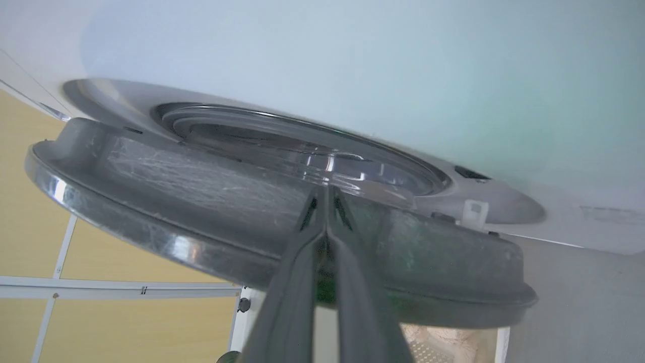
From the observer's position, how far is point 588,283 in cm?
41.9

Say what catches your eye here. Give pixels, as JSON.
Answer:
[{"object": "washing machine door", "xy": [201, 201]}]

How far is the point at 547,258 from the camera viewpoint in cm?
46.8

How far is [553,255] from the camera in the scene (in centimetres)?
46.3

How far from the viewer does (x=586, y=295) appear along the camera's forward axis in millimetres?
416

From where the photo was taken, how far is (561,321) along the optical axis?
0.433 metres
